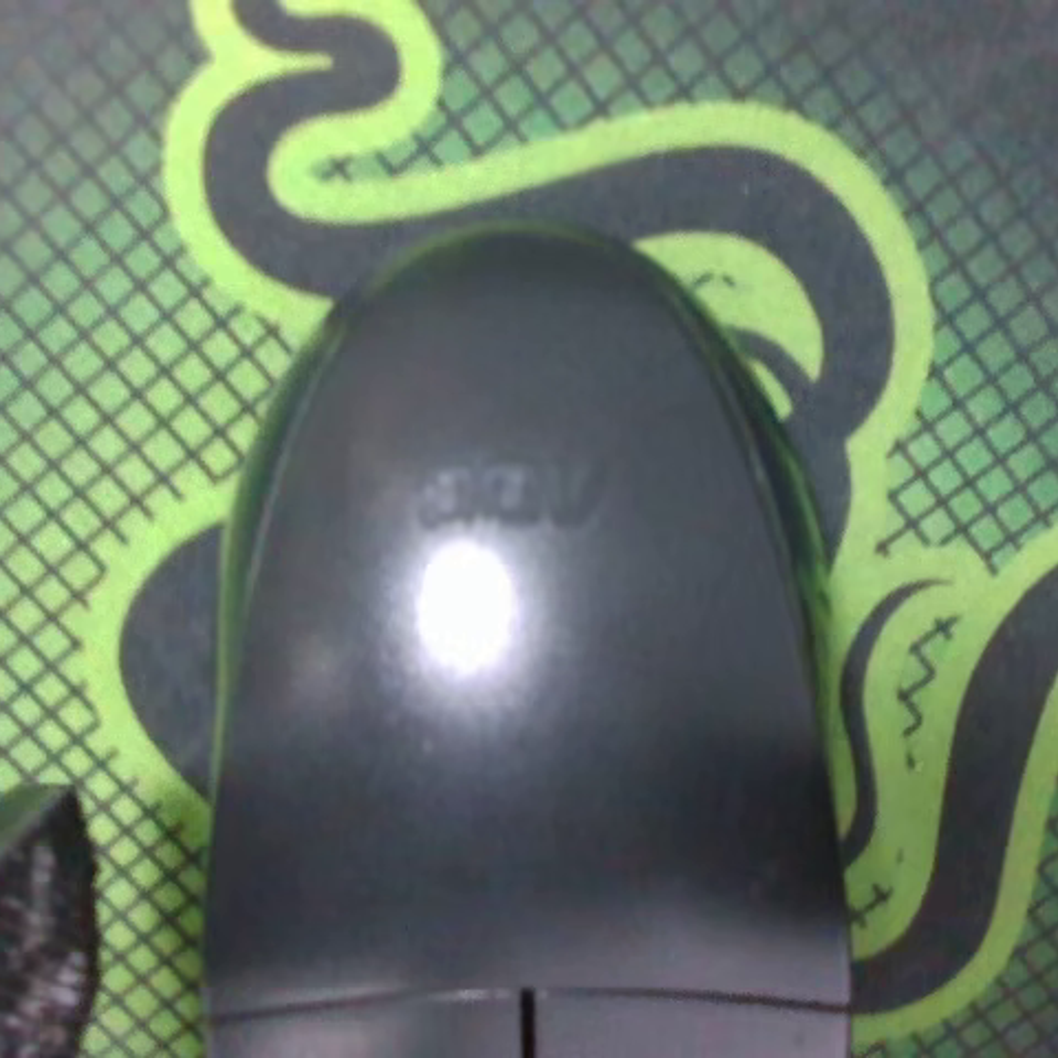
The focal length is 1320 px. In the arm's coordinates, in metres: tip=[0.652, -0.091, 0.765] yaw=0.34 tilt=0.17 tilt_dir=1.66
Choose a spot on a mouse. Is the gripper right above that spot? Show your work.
Mouse: at (521, 662)
Spot straight below the gripper: (580, 878)
Error right in the image ≈ -0.006 m
Error up in the image ≈ 0.025 m
Image right, in the arm's axes = (cos(yaw), sin(yaw)) = (cos(0.34), sin(0.34)) = (0.943, 0.333)
Image up, in the arm's axes = (-sin(yaw), cos(yaw)) = (-0.333, 0.943)
Move = error right × image right + error up × image up = -0.006 × (0.943, 0.333) + 0.025 × (-0.333, 0.943) = (-0.014, 0.022) m
Goal = tip + move = (0.652, -0.091) + (-0.014, 0.022) = (0.638, -0.069) m
Distance to move = √((-0.014)² + 0.022²) = 0.026 m
Lined up (within 0.02 m)? 0.026 ≥ 0.02, so no
